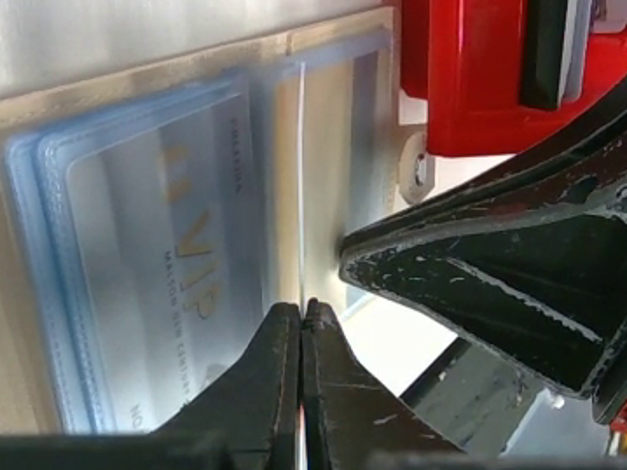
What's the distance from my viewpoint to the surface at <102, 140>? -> 133 millimeters from the camera.
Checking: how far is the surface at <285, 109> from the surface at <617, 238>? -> roughly 91 millimeters
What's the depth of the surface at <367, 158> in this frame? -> Approximately 218 millimeters.
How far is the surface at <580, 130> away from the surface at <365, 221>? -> Roughly 73 millimeters.
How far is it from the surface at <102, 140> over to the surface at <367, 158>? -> Approximately 103 millimeters.
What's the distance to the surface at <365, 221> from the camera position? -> It's roughly 227 millimeters from the lens.
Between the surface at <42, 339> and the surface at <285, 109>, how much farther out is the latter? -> That's about 45 millimeters.
